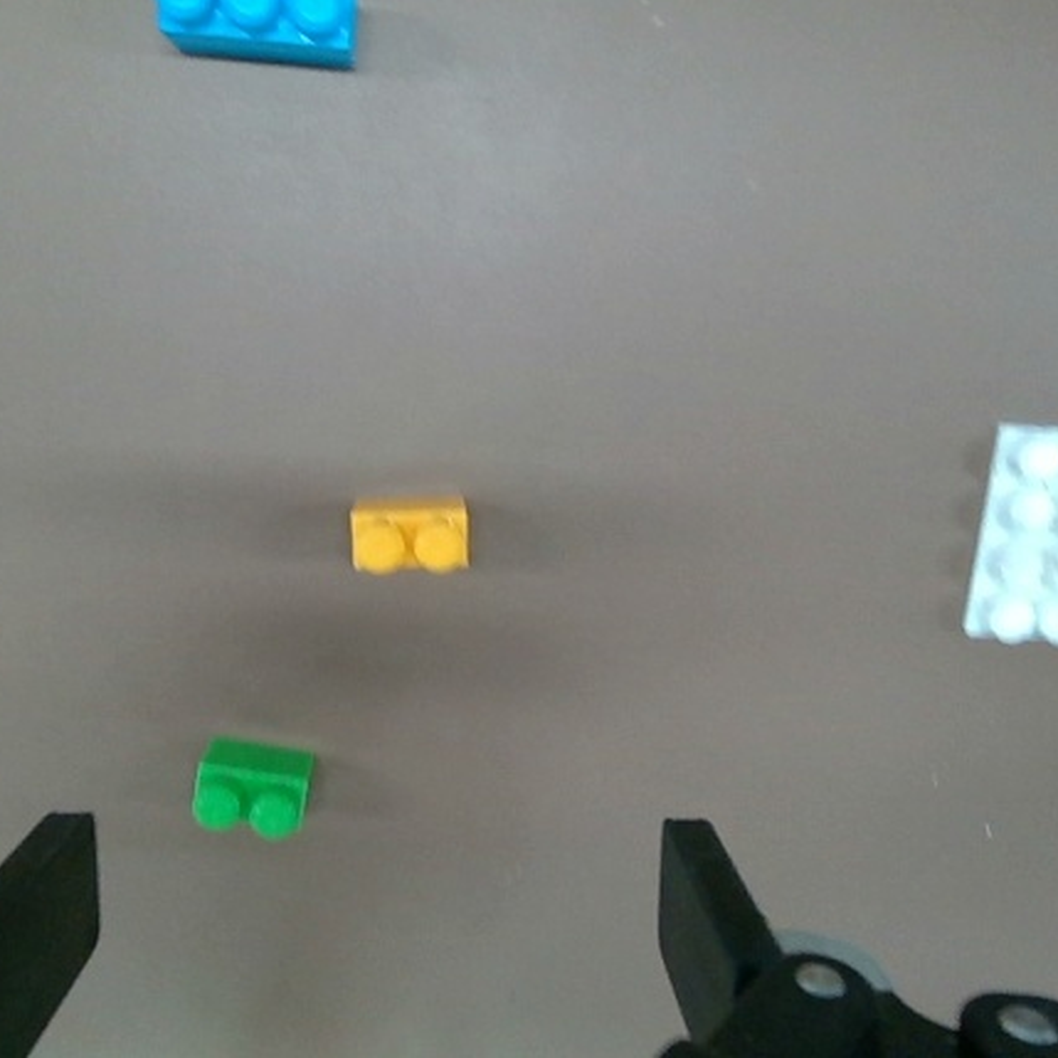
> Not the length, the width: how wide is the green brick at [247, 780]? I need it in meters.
Maybe 0.044 meters.
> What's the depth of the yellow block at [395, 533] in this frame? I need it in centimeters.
Roughly 51.2 centimeters.
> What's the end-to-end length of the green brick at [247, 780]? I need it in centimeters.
Probably 6.4 centimeters.
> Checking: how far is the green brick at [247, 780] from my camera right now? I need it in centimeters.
Depth: 54.1 centimeters.
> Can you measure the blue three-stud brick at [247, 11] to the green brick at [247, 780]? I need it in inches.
Roughly 15.9 inches.
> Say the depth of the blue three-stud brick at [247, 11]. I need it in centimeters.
Somewhere near 45.3 centimeters.
